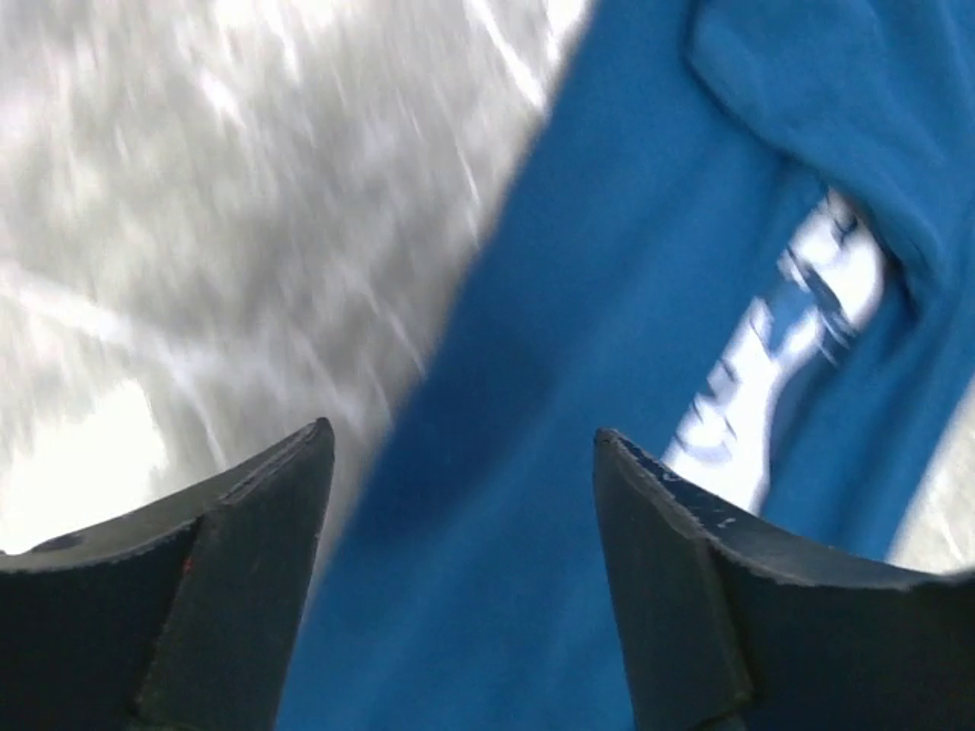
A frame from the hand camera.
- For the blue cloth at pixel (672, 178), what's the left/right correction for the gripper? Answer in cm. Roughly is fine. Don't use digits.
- right by six centimetres
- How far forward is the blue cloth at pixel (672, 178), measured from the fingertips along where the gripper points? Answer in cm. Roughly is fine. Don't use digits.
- nine centimetres
